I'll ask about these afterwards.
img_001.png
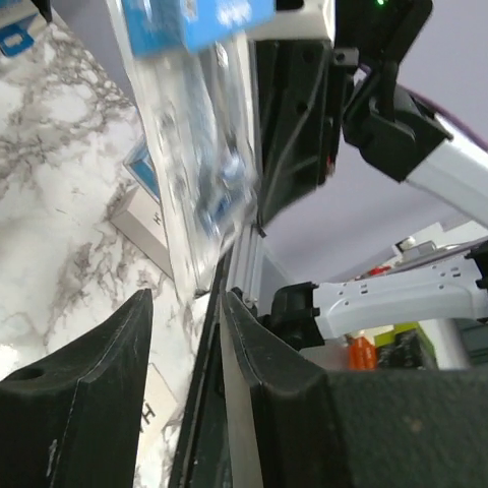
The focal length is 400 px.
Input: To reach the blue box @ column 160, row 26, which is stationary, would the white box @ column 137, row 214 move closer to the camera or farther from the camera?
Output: Closer.
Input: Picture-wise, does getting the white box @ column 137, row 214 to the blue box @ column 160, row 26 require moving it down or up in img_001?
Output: Up.
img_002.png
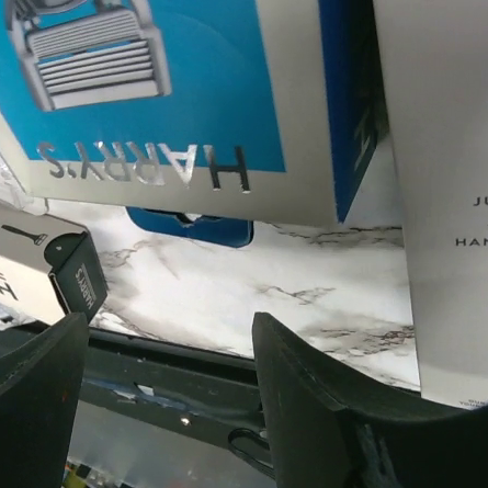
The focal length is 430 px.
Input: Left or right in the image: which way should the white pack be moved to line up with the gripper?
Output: Left.
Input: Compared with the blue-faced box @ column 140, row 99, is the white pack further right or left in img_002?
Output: Right.
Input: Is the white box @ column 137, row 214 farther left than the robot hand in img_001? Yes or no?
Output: Yes.
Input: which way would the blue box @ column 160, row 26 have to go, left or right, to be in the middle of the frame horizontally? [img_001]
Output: Right.
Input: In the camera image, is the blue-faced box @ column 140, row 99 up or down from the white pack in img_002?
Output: Up.
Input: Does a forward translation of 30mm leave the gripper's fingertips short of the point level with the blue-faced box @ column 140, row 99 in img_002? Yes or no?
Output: No.
